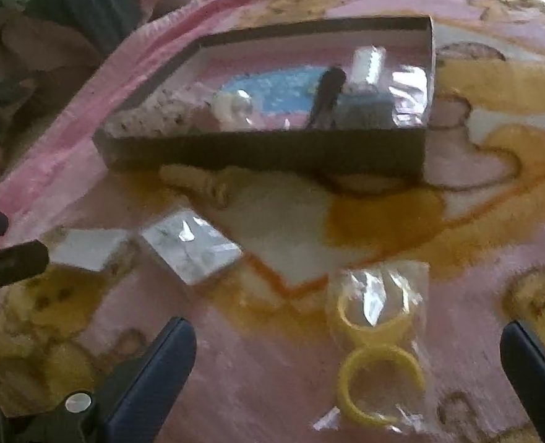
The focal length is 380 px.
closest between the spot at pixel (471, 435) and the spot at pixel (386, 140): The spot at pixel (471, 435).
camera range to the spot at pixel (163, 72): 41.9 centimeters.
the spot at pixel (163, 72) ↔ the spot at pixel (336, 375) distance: 39.1 centimeters.
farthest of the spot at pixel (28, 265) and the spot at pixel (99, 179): The spot at pixel (99, 179).
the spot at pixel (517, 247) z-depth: 17.9 centimeters.
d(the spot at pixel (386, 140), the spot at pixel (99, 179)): 27.5 centimeters.
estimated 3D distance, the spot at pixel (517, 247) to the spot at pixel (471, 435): 10.9 centimeters.
